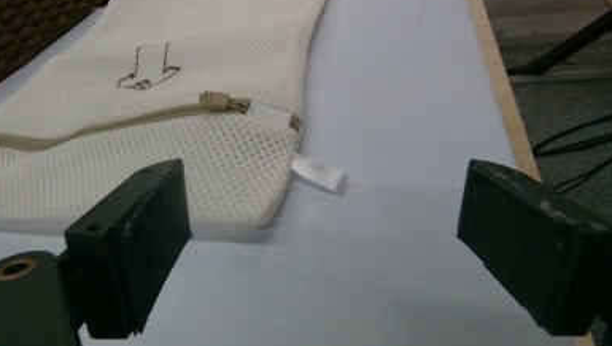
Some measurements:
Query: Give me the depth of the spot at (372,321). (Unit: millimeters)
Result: Looks like 125 mm.
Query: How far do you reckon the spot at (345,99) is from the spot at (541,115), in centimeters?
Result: Roughly 108.7 cm in a straight line.
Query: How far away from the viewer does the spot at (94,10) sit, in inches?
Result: Maybe 18.7 in.
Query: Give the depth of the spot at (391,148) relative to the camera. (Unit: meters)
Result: Its depth is about 0.183 m.
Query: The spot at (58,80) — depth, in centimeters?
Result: About 32.8 cm.
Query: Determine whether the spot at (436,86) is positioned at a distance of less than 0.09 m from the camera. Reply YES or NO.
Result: NO
